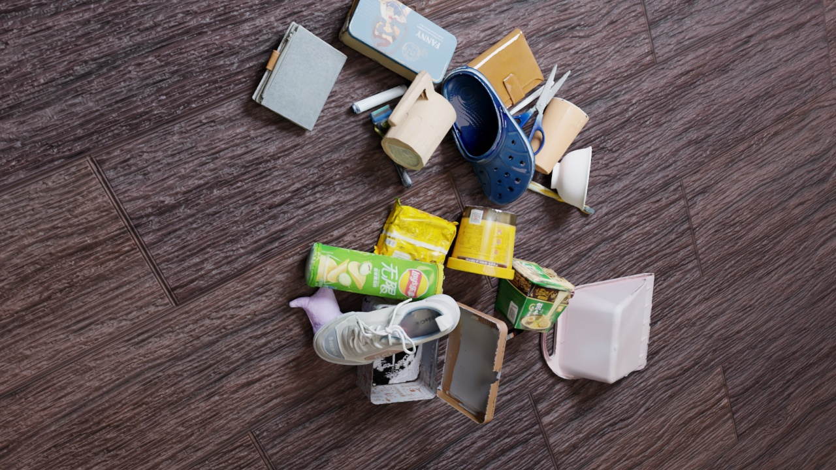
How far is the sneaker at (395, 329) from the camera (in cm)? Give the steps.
Opposite edges: (313, 347), (459, 317)
Real size across the view ≈ 22.9 cm
Size in the image = √((459 − 313)² + (347 − 317)²) = 149 px
Focal length ≈ 600 px
Depth = focal length × real size / size in the image = 600 × 22.9 / 149 = 92.2 cm
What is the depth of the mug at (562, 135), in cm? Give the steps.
Opposite edges: (579, 107), (535, 169)
Real size across the view ≈ 13.8 cm
Size in the image = √((579 − 535)² + (169 − 107)²) = 76 px
Depth = focal length × real size / size in the image = 600 × 13.8 / 76 = 108.9 cm
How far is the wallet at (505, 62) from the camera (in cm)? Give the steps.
Opposite edges: (470, 67), (521, 30)
Real size across the view ≈ 10.9 cm
Size in the image = √((521 − 470)² + (67 − 30)²) = 63 px
Depth = focal length × real size / size in the image = 600 × 10.9 / 63 = 103.8 cm
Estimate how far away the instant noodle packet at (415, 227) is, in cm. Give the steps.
Opposite edges: (384, 225), (448, 250)
Real size across the view ≈ 12.0 cm
Size in the image = √((448 − 384)² + (250 − 225)²) = 69 px
Depth = focal length × real size / size in the image = 600 × 12.0 / 69 = 104.3 cm
